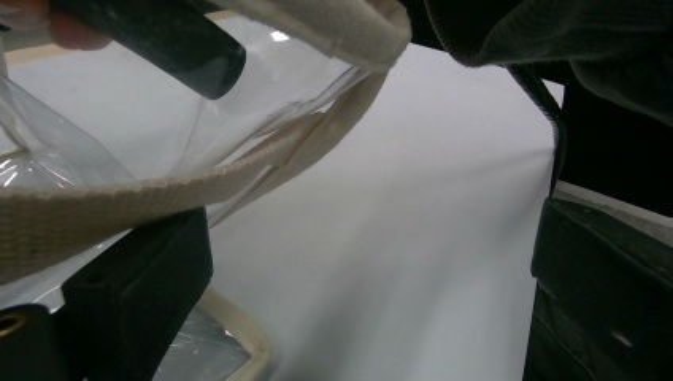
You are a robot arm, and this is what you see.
z offset the point at <549, 126> from the point at <523, 257> (mm): 158
z offset the point at <475, 91> from the point at <37, 80> (mm): 117
the point at <218, 288> z distance from camera (mm): 180
the point at <229, 292> distance to camera (mm): 178
the point at <442, 313> depth from viewpoint (mm): 185
Distance (the point at <218, 288>, the point at <523, 257>) (mm): 189
distance from the point at <549, 126> to the point at <442, 313> (mm): 302
